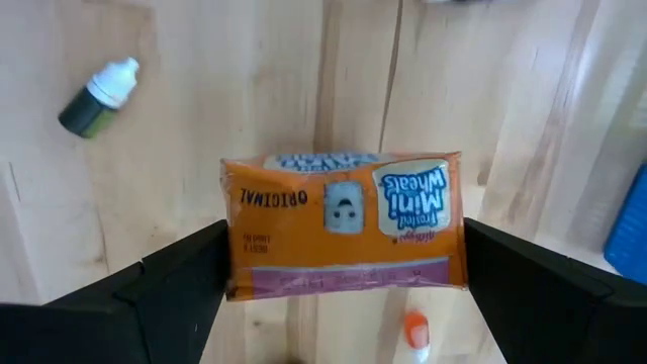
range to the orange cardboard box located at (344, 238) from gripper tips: 1.9 centimetres
